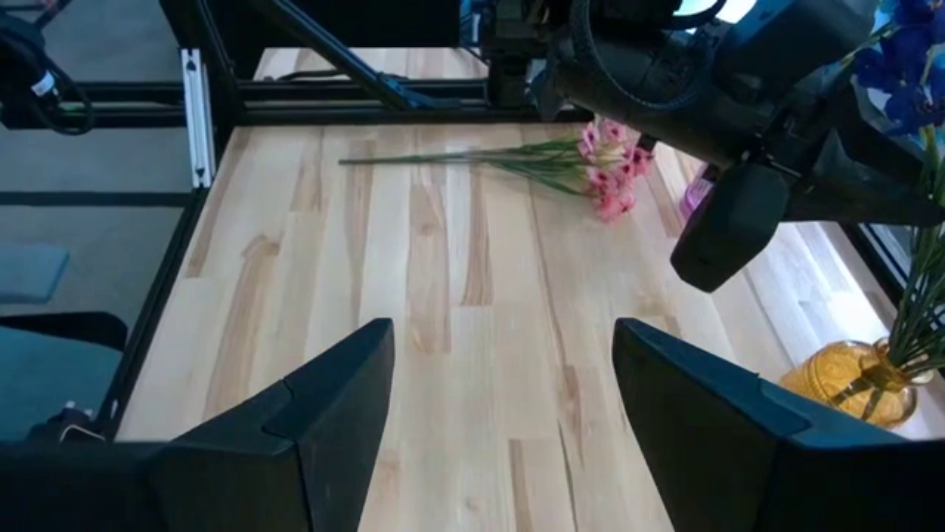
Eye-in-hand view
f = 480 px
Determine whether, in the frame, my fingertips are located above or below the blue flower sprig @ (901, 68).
In the frame, the fingertips are below the blue flower sprig @ (901, 68).
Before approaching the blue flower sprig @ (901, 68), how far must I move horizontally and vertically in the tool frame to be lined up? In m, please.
It's 0.197 m right and 0.062 m up.
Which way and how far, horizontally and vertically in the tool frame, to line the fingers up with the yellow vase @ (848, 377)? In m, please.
Shift 0.257 m right and 0.139 m down.
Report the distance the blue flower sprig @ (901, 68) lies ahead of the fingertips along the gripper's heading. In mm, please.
About 151 mm.
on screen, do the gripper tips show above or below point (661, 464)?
The gripper tips appear above point (661, 464) in the 2D image.
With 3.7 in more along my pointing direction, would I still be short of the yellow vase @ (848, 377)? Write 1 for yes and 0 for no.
1
